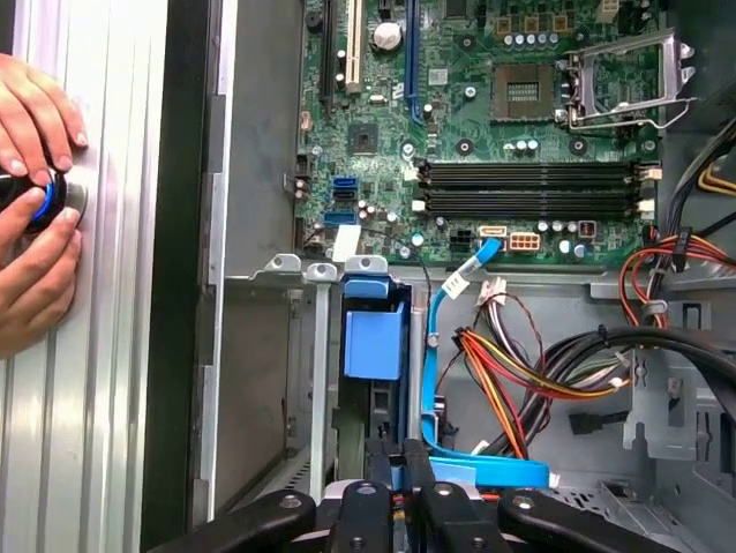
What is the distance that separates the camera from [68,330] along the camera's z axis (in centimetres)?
37.6

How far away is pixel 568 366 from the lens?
0.264m

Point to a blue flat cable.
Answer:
(430, 366)

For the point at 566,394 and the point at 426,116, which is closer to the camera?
the point at 566,394

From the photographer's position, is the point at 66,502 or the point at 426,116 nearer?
the point at 426,116

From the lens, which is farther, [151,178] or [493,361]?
[151,178]

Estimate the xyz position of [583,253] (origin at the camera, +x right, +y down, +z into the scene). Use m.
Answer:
(0.138, -0.015, 0.292)

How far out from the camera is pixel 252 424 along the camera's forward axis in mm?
262

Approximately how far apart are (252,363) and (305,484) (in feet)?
0.244

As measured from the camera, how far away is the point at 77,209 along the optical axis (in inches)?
14.63

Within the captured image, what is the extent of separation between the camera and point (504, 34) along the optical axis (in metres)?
0.309

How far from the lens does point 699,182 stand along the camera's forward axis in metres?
0.268

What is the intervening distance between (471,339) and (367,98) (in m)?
0.186

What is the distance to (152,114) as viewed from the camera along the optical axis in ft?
1.229

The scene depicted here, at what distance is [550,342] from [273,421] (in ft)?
0.635

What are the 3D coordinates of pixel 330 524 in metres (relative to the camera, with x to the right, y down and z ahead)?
(-0.009, 0.057, 0.104)

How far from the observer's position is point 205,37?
17.8 cm

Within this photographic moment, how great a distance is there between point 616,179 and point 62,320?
0.436 meters
